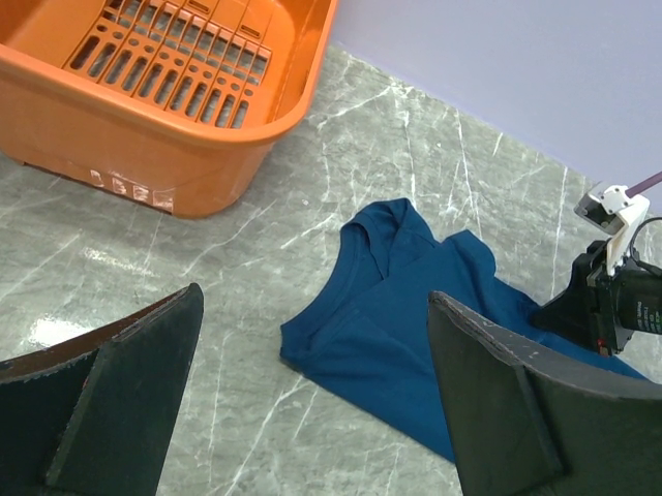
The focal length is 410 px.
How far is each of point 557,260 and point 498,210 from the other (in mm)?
122

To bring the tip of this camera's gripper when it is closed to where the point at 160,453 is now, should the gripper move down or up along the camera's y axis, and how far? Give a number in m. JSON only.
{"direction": "down", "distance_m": 0.041}

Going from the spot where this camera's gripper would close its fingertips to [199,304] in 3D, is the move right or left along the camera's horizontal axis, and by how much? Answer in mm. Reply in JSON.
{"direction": "left", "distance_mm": 42}

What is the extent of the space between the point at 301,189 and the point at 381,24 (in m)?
0.276

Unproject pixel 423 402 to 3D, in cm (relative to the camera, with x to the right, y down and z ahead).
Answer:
(9.7, 15.7, 41.7)

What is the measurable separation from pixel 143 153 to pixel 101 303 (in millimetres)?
141

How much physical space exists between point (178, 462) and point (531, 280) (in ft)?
1.607

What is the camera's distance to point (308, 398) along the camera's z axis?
0.379 metres

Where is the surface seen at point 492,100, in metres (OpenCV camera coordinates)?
(0.256, -0.235, 0.629)

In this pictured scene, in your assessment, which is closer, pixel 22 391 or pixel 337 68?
pixel 22 391

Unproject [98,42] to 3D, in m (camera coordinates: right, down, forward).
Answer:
(-0.237, -0.214, 0.412)

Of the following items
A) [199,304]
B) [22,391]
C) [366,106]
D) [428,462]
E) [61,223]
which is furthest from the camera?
[366,106]

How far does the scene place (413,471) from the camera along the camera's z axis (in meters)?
0.394

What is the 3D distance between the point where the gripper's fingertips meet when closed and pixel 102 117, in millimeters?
194

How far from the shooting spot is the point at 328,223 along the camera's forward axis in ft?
1.517

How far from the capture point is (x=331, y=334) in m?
0.392

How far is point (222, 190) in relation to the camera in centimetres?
34.3

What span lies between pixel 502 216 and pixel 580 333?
22.5cm

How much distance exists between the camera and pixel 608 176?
2.396ft

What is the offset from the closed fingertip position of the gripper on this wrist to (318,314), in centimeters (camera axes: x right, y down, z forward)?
(-0.6, 4.7, 26.2)

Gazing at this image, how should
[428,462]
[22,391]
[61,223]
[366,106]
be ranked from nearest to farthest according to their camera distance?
[22,391], [61,223], [428,462], [366,106]

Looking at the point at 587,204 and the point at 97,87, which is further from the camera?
the point at 587,204

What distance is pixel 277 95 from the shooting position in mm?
468

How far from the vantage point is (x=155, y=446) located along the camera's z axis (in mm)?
111

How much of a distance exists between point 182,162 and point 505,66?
19.85 inches

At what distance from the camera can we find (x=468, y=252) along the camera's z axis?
0.511 metres

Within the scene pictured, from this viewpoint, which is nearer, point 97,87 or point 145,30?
point 97,87
